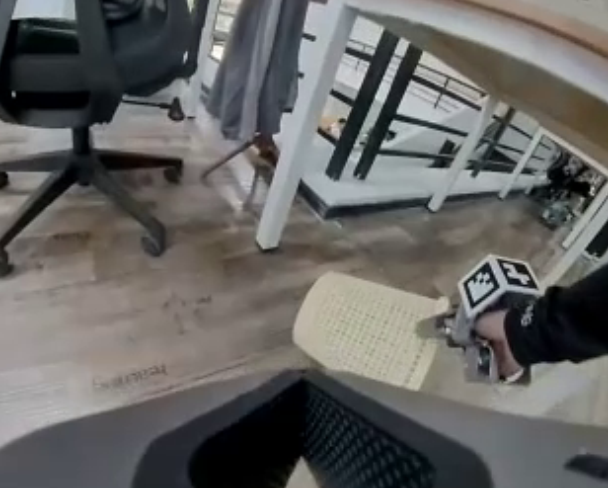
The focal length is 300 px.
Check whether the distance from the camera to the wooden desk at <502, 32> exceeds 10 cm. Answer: Yes
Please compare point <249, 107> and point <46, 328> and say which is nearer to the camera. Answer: point <46, 328>
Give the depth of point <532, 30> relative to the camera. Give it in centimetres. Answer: 27.2
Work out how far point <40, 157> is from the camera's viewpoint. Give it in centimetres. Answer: 67.0
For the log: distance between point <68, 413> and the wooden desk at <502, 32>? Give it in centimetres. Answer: 89.2
